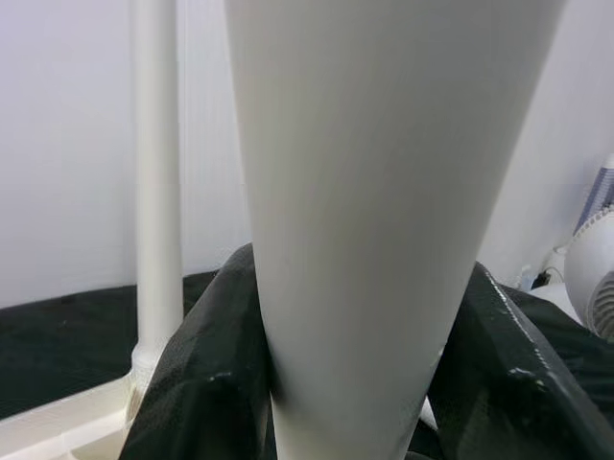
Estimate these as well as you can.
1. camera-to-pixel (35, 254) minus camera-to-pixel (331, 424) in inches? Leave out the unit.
14.5
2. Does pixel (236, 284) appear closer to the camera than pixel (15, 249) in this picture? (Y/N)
Y
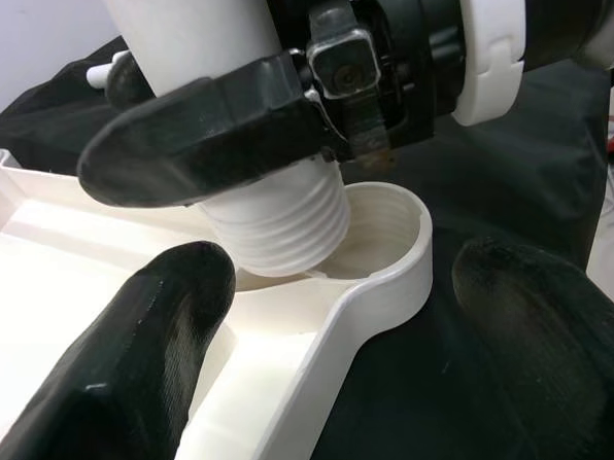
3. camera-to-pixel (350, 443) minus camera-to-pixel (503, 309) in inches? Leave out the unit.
2.6
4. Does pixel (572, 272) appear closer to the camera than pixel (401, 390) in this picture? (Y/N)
Y
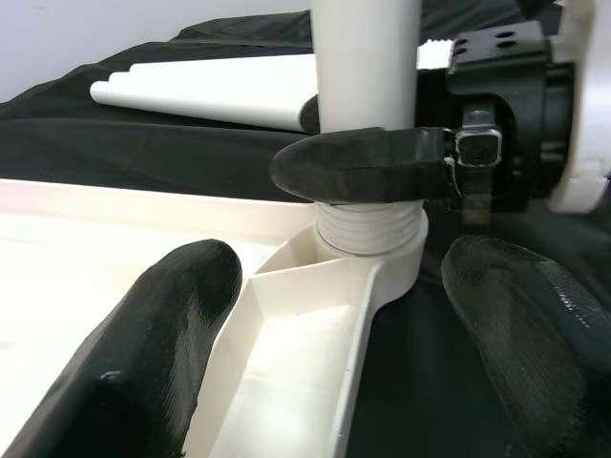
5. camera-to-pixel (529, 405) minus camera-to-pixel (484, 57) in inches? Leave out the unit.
-1.9
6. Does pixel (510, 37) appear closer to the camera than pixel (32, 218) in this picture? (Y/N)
Y
